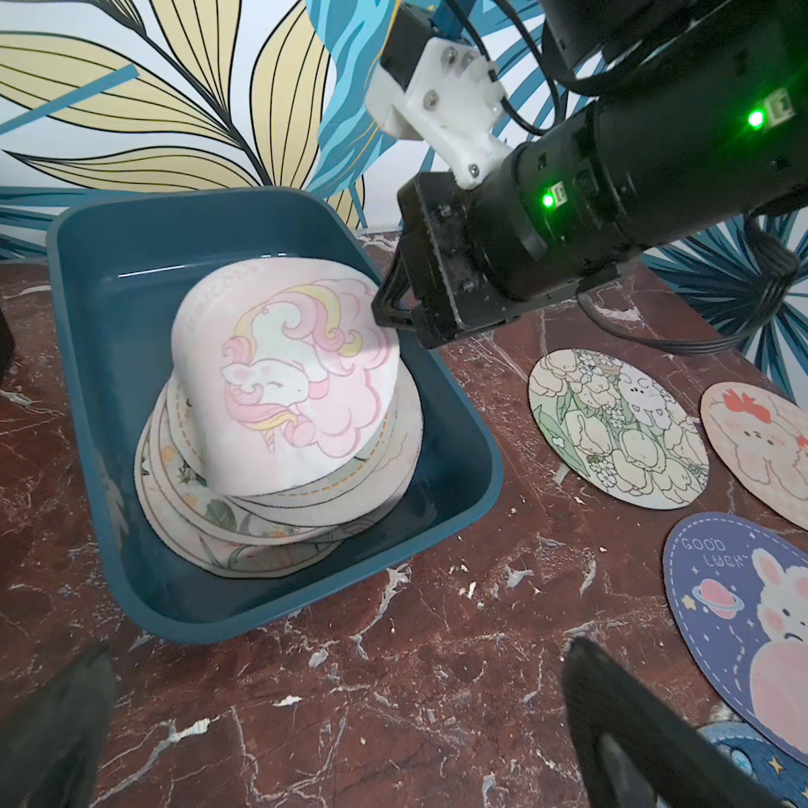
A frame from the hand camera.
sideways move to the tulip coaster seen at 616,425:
right by 274mm
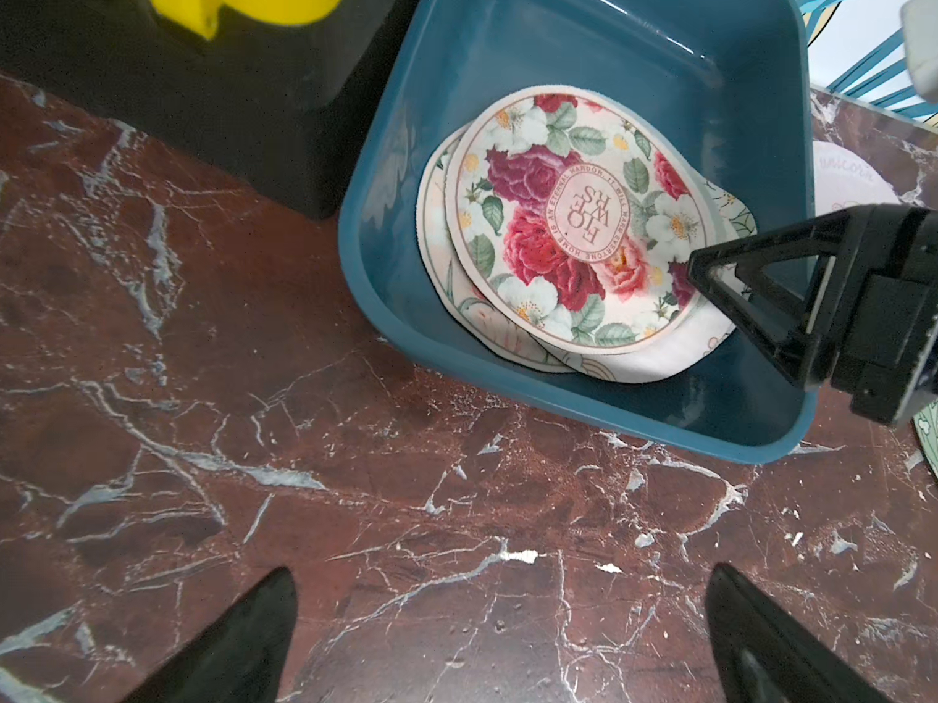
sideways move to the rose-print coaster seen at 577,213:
right by 49mm
